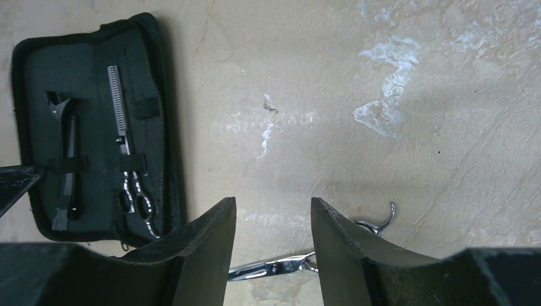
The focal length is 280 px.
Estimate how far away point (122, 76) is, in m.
0.257
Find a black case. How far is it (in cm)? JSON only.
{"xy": [59, 64], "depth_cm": 27.6}
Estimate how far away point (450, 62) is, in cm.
15.1
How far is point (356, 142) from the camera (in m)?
0.179
